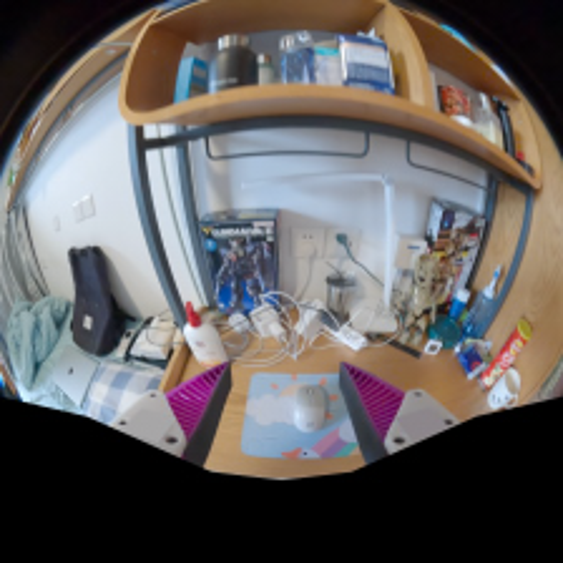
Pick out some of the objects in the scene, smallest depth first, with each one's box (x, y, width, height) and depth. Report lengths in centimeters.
1. blue mouse pad: [241, 372, 118, 88], 39.0 cm
2. white computer mouse: [294, 385, 33, 47], 39.1 cm
3. white bottle with red cap: [183, 302, 46, 65], 44.0 cm
4. beige robot figure: [400, 254, 45, 90], 49.3 cm
5. Gundam model box: [199, 209, 80, 105], 51.6 cm
6. white power strip: [324, 324, 43, 28], 52.6 cm

